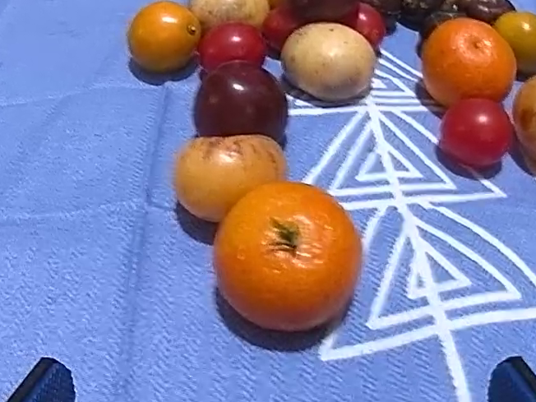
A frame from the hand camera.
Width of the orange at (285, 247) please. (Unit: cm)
4.3 cm
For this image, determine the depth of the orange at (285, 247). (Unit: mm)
138 mm
